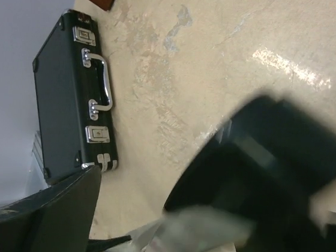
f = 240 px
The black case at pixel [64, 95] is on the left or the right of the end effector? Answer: Left.
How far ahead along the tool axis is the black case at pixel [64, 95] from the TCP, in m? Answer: Roughly 0.250 m.
